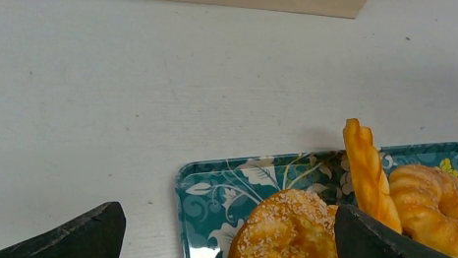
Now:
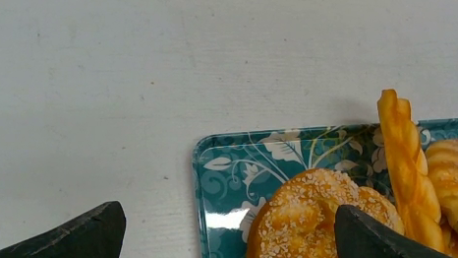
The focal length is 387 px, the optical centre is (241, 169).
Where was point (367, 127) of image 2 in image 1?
[334, 153]
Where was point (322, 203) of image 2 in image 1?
[295, 219]
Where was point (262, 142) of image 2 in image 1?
[240, 168]
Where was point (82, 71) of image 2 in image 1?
[71, 105]
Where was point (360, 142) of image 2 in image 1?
[329, 167]
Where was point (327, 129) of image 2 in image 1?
[299, 155]
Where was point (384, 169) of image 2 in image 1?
[352, 191]
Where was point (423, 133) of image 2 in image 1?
[385, 158]
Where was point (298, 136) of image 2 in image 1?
[272, 162]
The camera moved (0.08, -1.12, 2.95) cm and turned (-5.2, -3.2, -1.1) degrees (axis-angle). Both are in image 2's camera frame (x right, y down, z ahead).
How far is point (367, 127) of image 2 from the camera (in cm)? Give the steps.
Same point in image 1: (334, 153)
Lens distortion: small
Corrected for the turn = (334, 153) rotated by (5.2, 3.2, 1.1) degrees = (359, 119)
Parallax in x = 359 − 367 = -8 px, too small to triangulate
Estimated depth ≈ 39.5 cm
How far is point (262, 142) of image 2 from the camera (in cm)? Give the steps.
Same point in image 1: (240, 168)
Lens distortion: small
Corrected for the turn = (240, 168) rotated by (5.2, 3.2, 1.1) degrees = (262, 133)
Parallax in y = 133 − 142 = -9 px, too small to triangulate
Estimated depth ≈ 37.5 cm
